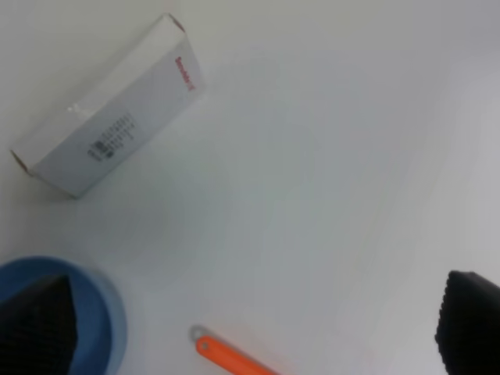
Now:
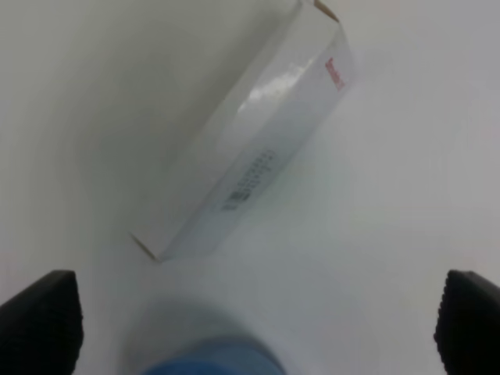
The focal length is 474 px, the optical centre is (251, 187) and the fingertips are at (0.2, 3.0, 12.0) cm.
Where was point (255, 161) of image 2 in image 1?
[119, 120]
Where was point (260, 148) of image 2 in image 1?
[122, 109]
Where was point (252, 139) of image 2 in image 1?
[117, 97]
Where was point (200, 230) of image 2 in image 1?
[69, 163]
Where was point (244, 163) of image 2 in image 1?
[108, 117]
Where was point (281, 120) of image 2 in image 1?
[140, 92]
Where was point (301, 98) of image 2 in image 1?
[155, 81]
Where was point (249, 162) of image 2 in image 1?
[113, 118]
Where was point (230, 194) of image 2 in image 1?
[95, 141]
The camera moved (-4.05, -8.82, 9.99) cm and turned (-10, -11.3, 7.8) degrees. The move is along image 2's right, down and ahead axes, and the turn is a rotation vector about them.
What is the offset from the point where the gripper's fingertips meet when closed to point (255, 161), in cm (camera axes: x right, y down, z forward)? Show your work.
Same point in image 1: (119, 120)
Lens distortion: small
Without the rotation = (119, 120) rotated by (10, 11.3, -7.8) degrees = (199, 49)
Shift in y = 49 - 161 = -112 px
Pixels from centre = 49 - 187 = -138 px
Depth = (focal length · move down - pixels from centre · move ahead) / shift = (474 · (-8.82) - (-138) · 9.99) / (-112) = (-4180.68 - (-1378.62)) / (-112) = -2802.06 / (-112) = 25.0 cm
Right of the camera = (x - centre x) · depth / focal length = (255 - 251) · 25.0 / 474 = 0.2 cm
Down from the camera = (y - centre y) · depth / focal length = (161 - 187) · 25.0 / 474 = -1.4 cm
From the fingertips = (right, down, depth) - fingertips = (0.2, -1.4, 25.0) - (0.2, 3.0, 12.0) = (0.0, -4.4, 13.0) cm
Between the fingers? no
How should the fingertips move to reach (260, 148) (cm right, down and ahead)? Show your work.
Same point in image 1: (122, 109)
Lens distortion: small
Without the rotation = (122, 109) rotated by (10, 11.3, -7.8) degrees = (200, 37)
Shift in y = 37 - 148 = -111 px
Pixels from centre = 37 - 187 = -150 px
Depth = (focal length · move down - pixels from centre · move ahead) / shift = (474 · (-8.82) - (-150) · 9.99) / (-111) = (-4180.68 - (-1498.5)) / (-111) = -2682.18 / (-111) = 24.2 cm
Right of the camera = (x - centre x) · depth / focal length = (260 - 251) · 24.2 / 474 = 0.5 cm
Down from the camera = (y - centre y) · depth / focal length = (148 - 187) · 24.2 / 474 = -2.0 cm
From the fingertips = (right, down, depth) - fingertips = (0.5, -2.0, 24.2) - (0.2, 3.0, 12.0) = (0.3, -5.0, 12.2) cm
Between the fingers? no
